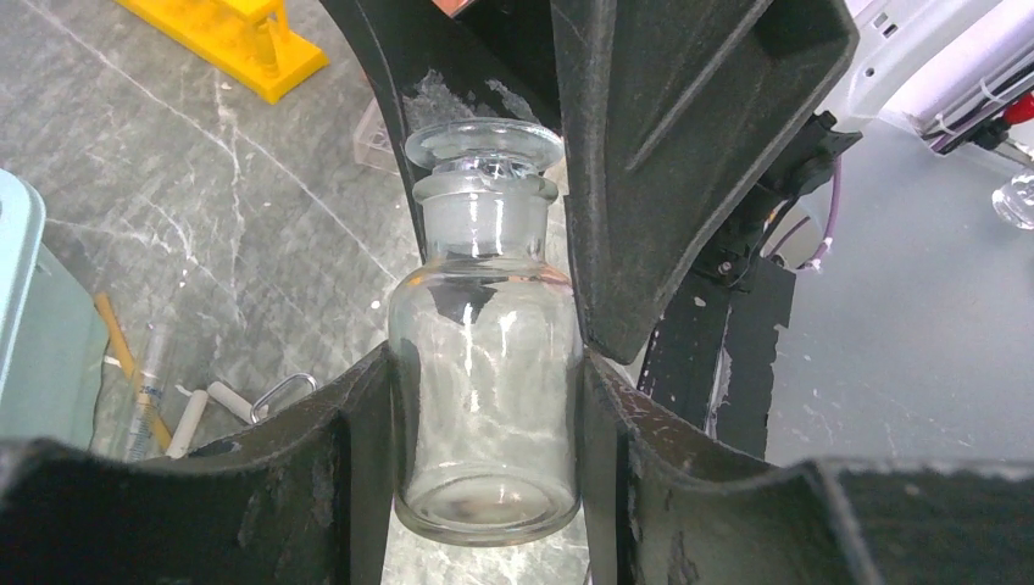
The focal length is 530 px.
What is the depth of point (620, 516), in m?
0.075
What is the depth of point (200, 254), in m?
0.413
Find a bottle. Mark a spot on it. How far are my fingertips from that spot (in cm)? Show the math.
Where the fingertips would meet: at (494, 357), depth ≈ 14.9 cm
Bottle: at (483, 317), depth ≈ 10.7 cm
Forward = object depth − fingertip depth = 10.7 − 14.9 = -4.2 cm
Right of the fingertips ≈ 0.0 cm
Down from the fingertips ≈ -1.3 cm
Total distance = √(forward² + right² + down²) = √((-4.2)² + 0.0² + (-1.3)²) = 4.4 cm
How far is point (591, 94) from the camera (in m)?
0.087
